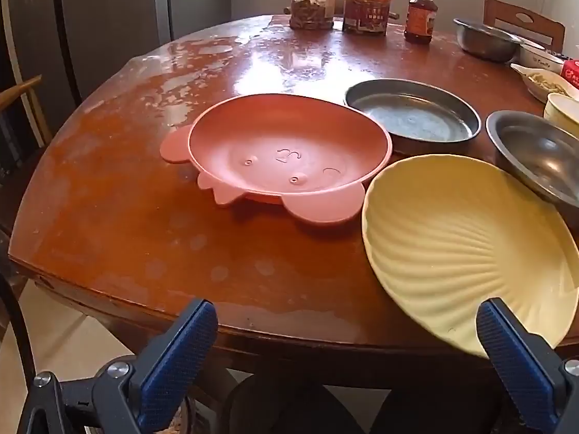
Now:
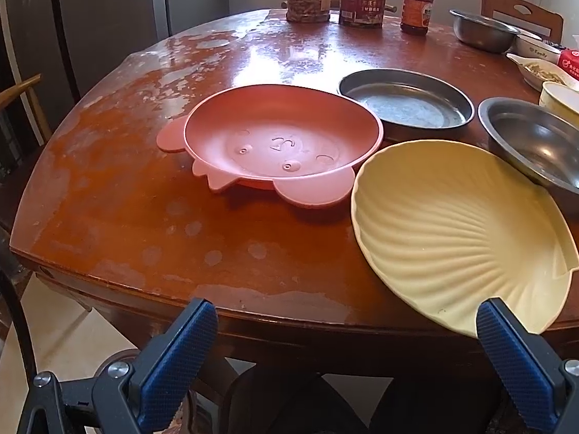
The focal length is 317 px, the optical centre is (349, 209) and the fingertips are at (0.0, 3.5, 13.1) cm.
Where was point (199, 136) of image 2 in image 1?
[203, 147]
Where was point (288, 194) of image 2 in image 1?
[297, 210]
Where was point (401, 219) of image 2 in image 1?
[409, 236]
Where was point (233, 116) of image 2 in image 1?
[238, 126]
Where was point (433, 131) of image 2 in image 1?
[440, 145]
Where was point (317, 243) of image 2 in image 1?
[325, 260]
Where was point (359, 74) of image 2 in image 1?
[366, 85]
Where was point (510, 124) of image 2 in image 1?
[516, 138]
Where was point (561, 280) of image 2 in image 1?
[568, 297]
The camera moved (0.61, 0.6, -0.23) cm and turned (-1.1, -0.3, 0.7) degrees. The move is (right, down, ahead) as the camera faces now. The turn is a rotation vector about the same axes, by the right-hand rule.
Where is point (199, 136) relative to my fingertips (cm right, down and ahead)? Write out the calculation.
Match in image 1: (203, 147)
Lens distortion: too large to triangulate
Depth by eye ~ 21.9 cm
Right of the camera ~ -11.5 cm
Down from the camera ~ -5.6 cm
Offset = (right, down, depth) - fingertips = (-11.5, -5.6, 21.9) - (0.0, 3.5, 13.1) = (-11.5, -9.1, 8.8) cm
Is that point where the fingertips would close? no
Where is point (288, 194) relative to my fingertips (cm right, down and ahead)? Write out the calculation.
Match in image 1: (297, 210)
Lens distortion: small
Corrected for the turn = (297, 210) rotated by (1.1, 0.3, -0.7) degrees = (299, 205)
Shift in x = 299 - 288 = 11 px
Pixels from centre = 299 - 349 = -50 px
Depth = (focal length * move right - pixels from centre * move ahead) / shift = (317 * 0.61 - (-50) * (-0.23)) / 11 = (193.37 - 11.5) / 11 = 181.87 / 11 = 16.5 cm
Right of the camera = (x - centre x) * depth / focal length = (288 - 349) * 16.5 / 317 = -3.2 cm
Down from the camera = (y - centre y) * depth / focal length = (194 - 209) * 16.5 / 317 = -0.8 cm
Offset = (right, down, depth) - fingertips = (-3.2, -0.8, 16.5) - (0.0, 3.5, 13.1) = (-3.2, -4.3, 3.4) cm
Is that point where the fingertips would close? no
